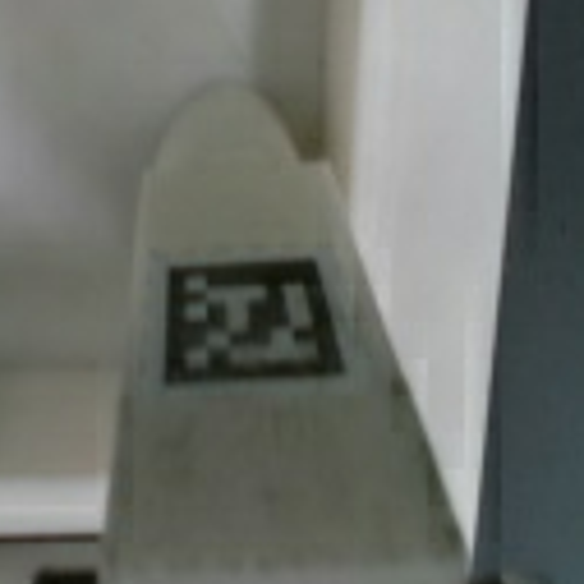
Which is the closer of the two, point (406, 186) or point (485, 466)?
point (406, 186)

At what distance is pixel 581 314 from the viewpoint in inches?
6.82

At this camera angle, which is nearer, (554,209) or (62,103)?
(62,103)

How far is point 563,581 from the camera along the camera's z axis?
0.619 feet

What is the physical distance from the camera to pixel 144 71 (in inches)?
5.64

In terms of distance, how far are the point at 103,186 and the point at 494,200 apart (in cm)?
7.6

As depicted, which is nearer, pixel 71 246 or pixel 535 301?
pixel 71 246

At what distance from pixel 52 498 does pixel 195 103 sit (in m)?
0.05

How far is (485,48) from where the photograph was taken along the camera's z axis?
4.88 inches

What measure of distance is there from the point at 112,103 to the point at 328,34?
0.146 ft

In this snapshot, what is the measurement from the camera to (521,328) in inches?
6.75

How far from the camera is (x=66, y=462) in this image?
0.434ft

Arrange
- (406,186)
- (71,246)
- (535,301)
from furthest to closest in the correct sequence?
(535,301)
(71,246)
(406,186)

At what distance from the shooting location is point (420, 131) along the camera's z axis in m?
0.13

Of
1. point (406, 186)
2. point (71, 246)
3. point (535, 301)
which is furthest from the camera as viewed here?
point (535, 301)

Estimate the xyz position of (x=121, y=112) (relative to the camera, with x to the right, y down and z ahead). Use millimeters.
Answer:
(-35, -21, 144)

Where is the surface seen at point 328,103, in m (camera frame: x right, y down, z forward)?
(0.007, -0.022, 0.148)

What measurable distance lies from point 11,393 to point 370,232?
75 millimetres

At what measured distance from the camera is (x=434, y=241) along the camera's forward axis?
0.428ft

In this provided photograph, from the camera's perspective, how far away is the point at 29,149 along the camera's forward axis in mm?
143

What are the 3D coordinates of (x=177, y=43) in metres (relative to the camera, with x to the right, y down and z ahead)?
(-0.023, -0.028, 0.143)

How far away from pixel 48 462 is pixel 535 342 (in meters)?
0.11

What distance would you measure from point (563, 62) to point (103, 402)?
0.10 m
